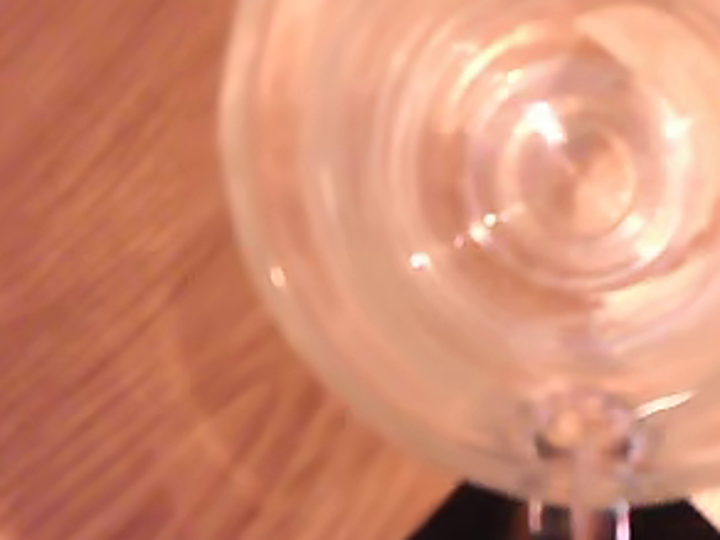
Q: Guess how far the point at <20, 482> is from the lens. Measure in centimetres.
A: 21.3 cm
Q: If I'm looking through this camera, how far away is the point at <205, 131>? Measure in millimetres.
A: 207 mm
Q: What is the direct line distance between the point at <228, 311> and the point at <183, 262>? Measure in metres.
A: 0.012 m
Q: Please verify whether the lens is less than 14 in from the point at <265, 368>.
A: yep
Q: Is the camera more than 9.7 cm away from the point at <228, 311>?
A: yep
